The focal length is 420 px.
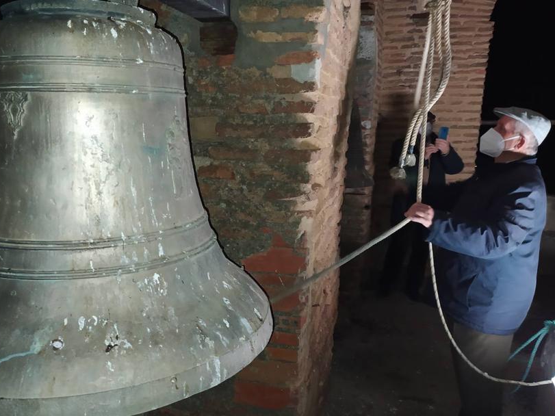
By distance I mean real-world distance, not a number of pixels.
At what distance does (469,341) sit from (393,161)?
8.77ft

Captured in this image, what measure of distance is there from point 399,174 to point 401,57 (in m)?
3.47

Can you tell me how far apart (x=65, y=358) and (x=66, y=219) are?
28 centimetres

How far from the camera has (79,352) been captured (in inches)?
29.0

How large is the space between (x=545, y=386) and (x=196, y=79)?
270cm

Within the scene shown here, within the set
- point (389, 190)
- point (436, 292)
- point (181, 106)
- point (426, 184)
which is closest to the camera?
point (181, 106)

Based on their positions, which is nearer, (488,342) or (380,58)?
(488,342)

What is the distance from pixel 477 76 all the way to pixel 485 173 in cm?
305

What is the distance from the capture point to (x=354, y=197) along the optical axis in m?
4.86

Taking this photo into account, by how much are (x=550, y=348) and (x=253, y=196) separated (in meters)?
1.81

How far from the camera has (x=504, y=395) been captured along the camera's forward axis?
128 inches

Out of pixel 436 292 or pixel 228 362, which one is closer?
pixel 228 362

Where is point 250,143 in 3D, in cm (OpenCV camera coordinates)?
(-13, -31, 198)

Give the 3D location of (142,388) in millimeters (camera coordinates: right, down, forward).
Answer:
(-247, 330, 752)

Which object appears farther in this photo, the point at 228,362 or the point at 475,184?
the point at 475,184

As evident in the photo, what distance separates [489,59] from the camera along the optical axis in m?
9.64

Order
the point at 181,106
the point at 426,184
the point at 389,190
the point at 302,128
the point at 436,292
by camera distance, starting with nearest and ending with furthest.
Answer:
the point at 181,106
the point at 302,128
the point at 436,292
the point at 426,184
the point at 389,190

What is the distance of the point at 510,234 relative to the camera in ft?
7.20

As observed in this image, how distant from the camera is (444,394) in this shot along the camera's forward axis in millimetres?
3247

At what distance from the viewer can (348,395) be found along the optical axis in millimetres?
3224

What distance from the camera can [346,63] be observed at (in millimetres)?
2584

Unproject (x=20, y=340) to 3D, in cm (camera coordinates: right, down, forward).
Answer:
(-47, 24, 75)

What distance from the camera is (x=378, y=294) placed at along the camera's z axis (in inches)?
199
